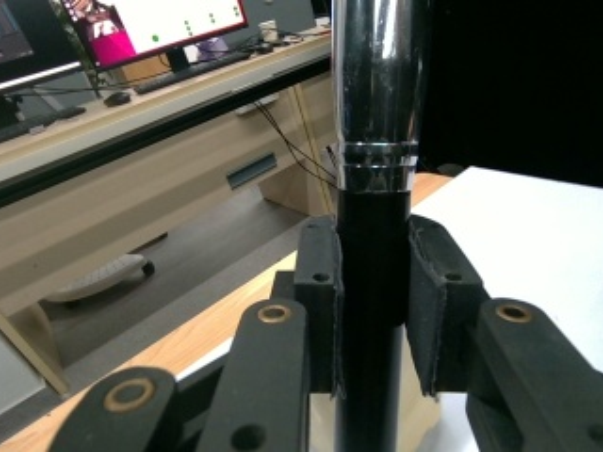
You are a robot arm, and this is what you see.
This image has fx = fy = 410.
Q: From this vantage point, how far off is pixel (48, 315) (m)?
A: roughly 1.83 m
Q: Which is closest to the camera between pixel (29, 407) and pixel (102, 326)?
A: pixel (29, 407)
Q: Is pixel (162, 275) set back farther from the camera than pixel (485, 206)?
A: yes
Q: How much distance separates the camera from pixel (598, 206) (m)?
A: roughly 0.41 m
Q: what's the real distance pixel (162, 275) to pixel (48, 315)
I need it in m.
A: roughly 0.51 m
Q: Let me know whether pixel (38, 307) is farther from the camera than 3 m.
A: no
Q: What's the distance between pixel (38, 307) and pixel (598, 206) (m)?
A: roughly 1.95 m
